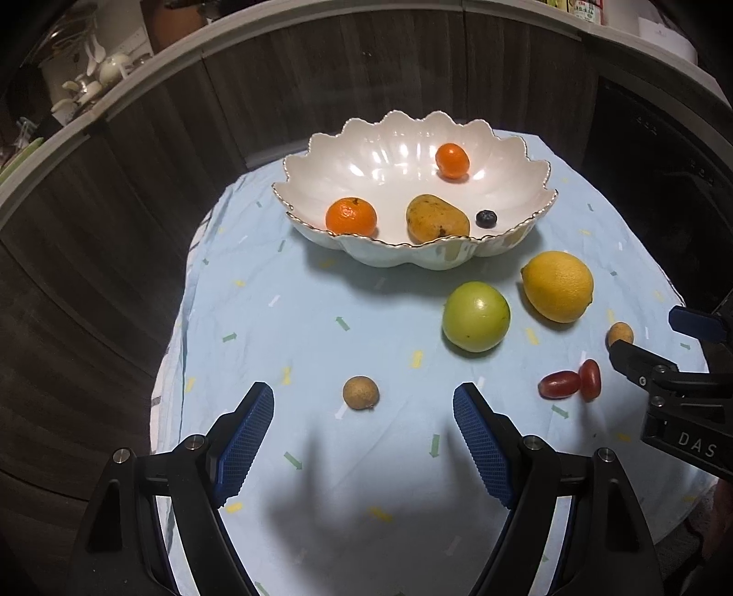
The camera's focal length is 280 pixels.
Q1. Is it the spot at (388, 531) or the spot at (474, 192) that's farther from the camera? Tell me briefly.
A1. The spot at (474, 192), I'd say.

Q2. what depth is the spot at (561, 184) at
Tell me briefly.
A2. 290 millimeters or so.

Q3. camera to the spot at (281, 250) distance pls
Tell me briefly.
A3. Close to 283 millimeters.

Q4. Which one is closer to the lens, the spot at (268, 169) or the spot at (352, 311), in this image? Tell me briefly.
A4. Going with the spot at (352, 311).

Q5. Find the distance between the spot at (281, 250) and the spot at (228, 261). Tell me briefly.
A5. Approximately 64 millimeters.

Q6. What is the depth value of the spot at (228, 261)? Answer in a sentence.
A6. It's about 285 millimeters away.

